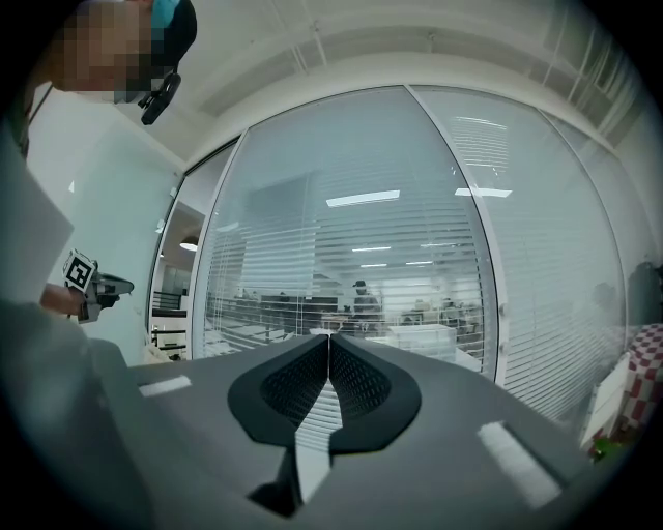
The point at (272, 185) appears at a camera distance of 23in.
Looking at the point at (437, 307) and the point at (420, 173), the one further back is the point at (420, 173).
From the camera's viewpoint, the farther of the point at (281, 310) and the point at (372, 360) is the point at (281, 310).
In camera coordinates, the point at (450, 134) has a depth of 16in.
